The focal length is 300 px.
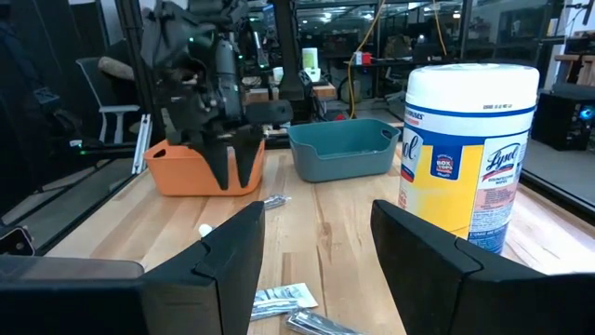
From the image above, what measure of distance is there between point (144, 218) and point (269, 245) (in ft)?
0.740

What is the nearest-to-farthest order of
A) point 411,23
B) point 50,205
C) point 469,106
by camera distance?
1. point 469,106
2. point 50,205
3. point 411,23

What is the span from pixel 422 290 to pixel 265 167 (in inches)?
23.17

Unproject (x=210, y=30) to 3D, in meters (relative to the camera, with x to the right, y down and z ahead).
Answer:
(-0.107, -0.170, 0.370)

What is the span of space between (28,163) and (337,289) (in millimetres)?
3263

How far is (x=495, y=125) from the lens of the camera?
8.86 inches

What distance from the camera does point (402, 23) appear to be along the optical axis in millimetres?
3491

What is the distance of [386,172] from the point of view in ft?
1.940

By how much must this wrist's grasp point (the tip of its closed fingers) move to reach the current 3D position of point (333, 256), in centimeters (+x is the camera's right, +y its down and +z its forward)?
(3.4, 8.8, 25.9)

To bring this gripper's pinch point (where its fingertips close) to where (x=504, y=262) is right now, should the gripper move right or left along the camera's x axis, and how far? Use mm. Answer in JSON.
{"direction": "right", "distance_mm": 33}

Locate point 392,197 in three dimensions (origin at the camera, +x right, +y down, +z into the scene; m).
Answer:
(0.156, 0.047, 0.492)

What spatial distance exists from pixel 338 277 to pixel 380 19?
3799 mm

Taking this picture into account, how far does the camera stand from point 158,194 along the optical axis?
0.564m

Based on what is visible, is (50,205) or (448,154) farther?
(50,205)

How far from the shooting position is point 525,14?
292.7 cm

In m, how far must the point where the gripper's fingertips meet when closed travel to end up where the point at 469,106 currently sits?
0.178

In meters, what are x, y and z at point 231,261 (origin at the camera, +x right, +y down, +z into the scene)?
(-0.014, 0.021, 0.067)

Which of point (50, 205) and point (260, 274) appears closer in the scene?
point (260, 274)

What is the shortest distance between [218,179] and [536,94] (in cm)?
36.6

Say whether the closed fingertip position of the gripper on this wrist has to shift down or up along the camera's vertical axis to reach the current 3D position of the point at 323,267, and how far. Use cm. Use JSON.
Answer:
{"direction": "down", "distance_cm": 9.6}

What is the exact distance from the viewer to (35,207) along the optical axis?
2363mm

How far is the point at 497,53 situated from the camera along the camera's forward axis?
3207mm

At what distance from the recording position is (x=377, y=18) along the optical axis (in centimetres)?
344.2

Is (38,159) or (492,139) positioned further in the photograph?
(38,159)

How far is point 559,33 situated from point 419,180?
11.403 ft

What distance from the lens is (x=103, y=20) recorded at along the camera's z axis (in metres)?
3.449

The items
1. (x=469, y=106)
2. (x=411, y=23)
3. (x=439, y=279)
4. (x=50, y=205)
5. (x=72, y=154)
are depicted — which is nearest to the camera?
(x=439, y=279)
